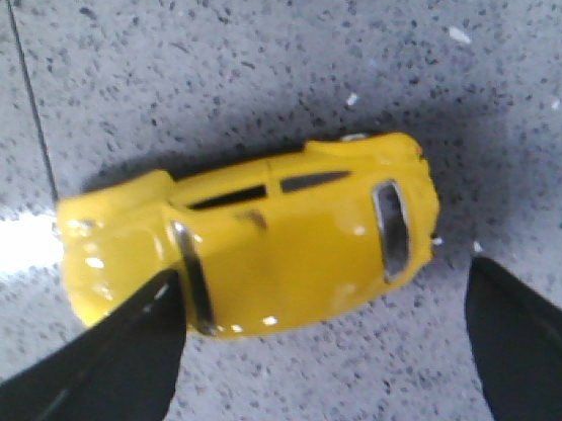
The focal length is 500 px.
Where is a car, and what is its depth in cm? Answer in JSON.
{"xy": [279, 243], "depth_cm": 11.7}
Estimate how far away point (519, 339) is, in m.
0.089
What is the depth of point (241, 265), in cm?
11.6
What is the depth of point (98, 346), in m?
0.082
